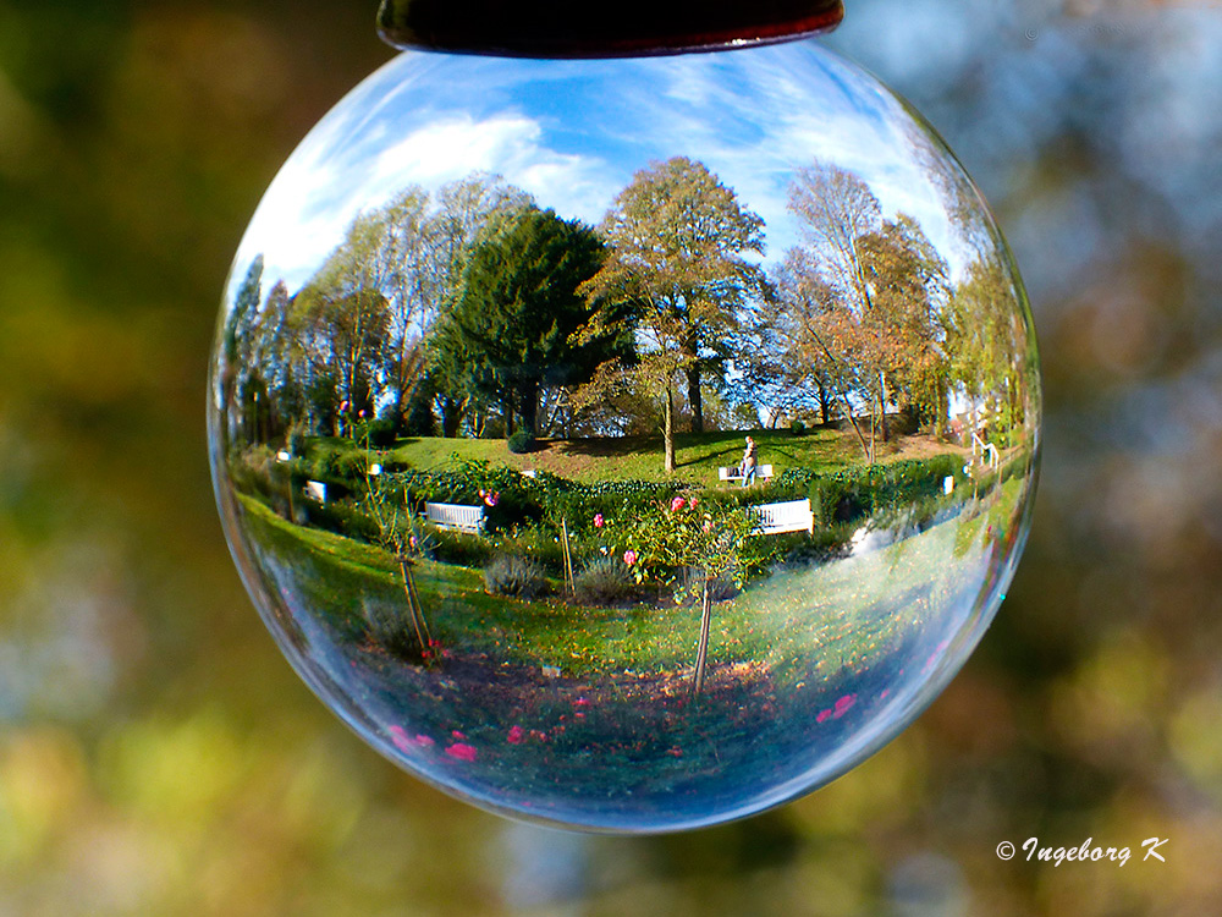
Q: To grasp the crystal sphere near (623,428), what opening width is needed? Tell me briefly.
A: Roughly 8.0 cm.
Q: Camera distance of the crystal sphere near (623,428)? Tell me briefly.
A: The crystal sphere near (623,428) sits about 18.1 cm away.
